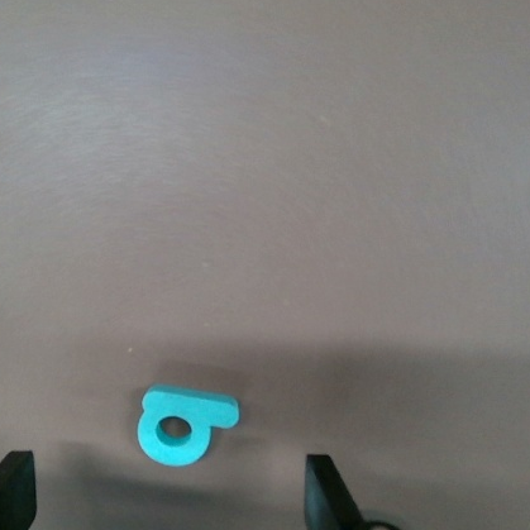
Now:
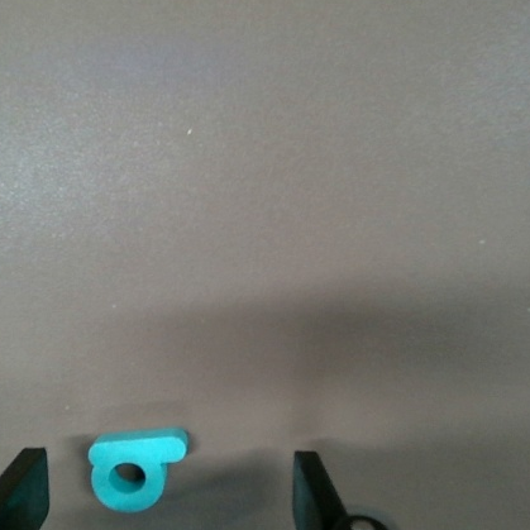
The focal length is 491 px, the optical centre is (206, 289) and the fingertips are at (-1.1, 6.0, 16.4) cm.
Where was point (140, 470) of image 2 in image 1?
[189, 427]
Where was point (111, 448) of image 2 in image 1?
[167, 399]
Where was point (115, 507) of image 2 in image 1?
[155, 457]
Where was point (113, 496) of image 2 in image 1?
[155, 445]
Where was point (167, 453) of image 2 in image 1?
[219, 418]
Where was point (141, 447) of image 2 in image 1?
[195, 405]
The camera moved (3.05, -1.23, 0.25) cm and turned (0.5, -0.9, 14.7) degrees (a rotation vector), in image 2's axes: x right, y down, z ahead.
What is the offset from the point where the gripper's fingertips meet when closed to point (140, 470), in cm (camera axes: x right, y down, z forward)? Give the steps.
Same point in image 1: (189, 427)
Lens distortion: small
Without the rotation = (189, 427) rotated by (-0.5, 0.9, -14.7) degrees = (233, 430)
Disparity in x = 233 − 140 = 93 px
Pixels from centre = 233 − 206 = 27 px
Depth = (focal length × move right − pixels from centre × move ahead) ÷ disparity = (491 × 3.05 − 27 × 0.25) ÷ 93 = (1497.55 − 6.75) ÷ 93 = 1490.8 ÷ 93 = 16.0 cm
Right of the camera = (x − centre x) × depth ÷ focal length = (140 − 206) × 16.0 ÷ 491 = -2.2 cm
Down from the camera = (y − centre y) × depth ÷ focal length = (470 − 289) × 16.0 ÷ 491 = 5.9 cm
Offset = (right, down, depth) − fingertips = (-2.2, 5.9, 16.0) − (-1.1, 6.0, 16.4) = (-1.1, -0.1, -0.4) cm
Between the fingers? yes
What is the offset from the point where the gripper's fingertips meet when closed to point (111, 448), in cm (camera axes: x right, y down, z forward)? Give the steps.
Same point in image 1: (167, 399)
Lens distortion: small
Without the rotation = (167, 399) rotated by (-0.5, 0.9, -14.7) degrees = (204, 409)
Disparity in x = 204 − 111 = 93 px
Pixels from centre = 204 − 206 = -2 px
Depth = (focal length × move right − pixels from centre × move ahead) ÷ disparity = (491 × 3.05 − (-2) × 0.25) ÷ 93 = (1497.55 − (-0.5)) ÷ 93 = 1498.05 ÷ 93 = 16.1 cm
Right of the camera = (x − centre x) × depth ÷ focal length = (111 − 206) × 16.1 ÷ 491 = -3.1 cm
Down from the camera = (y − centre y) × depth ÷ focal length = (448 − 289) × 16.1 ÷ 491 = 5.2 cm
Offset = (right, down, depth) − fingertips = (-3.1, 5.2, 16.1) − (-1.1, 6.0, 16.4) = (-2.0, -0.8, -0.3) cm
Between the fingers? maybe
